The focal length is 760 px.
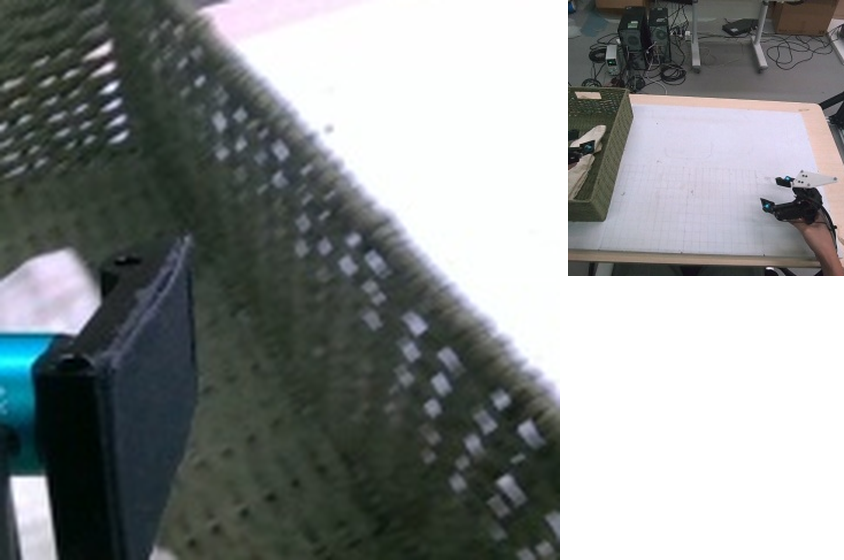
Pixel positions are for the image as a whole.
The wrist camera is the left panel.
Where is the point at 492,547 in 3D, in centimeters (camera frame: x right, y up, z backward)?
(5.1, -6.4, -18.1)

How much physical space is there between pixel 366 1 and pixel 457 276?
22.7 centimetres

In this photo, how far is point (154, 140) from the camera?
0.32 meters

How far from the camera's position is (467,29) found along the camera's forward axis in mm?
435

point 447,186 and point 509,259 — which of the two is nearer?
point 509,259

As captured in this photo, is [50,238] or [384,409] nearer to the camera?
[384,409]

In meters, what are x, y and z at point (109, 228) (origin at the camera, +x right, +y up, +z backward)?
(-0.072, 0.022, -0.323)

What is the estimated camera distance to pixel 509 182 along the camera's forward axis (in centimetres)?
35.0

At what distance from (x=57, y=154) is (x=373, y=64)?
0.18m

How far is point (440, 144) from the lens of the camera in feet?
1.21

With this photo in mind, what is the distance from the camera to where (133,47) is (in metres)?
0.29

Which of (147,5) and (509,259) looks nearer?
(147,5)

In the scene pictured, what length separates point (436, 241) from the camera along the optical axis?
327 mm

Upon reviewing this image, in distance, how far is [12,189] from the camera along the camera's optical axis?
0.34 m

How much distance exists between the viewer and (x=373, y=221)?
0.17 metres

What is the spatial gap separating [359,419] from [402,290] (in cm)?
6.8
